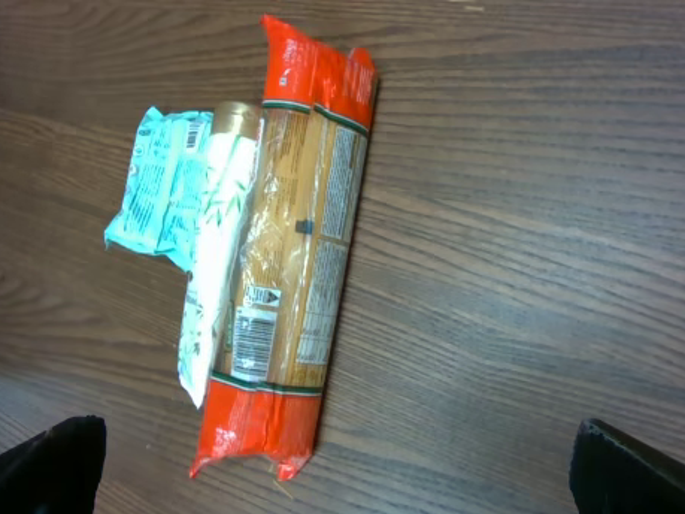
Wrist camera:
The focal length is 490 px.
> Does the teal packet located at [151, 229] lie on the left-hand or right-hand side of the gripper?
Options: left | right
left
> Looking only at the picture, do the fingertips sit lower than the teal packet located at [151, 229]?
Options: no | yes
yes
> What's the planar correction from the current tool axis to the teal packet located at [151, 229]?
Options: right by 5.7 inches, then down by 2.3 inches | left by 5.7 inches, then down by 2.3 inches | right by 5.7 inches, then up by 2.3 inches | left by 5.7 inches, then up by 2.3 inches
left by 5.7 inches, then down by 2.3 inches
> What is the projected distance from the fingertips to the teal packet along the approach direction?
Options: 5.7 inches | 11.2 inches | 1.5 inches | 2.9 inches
11.2 inches
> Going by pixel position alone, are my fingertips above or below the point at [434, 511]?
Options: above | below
above
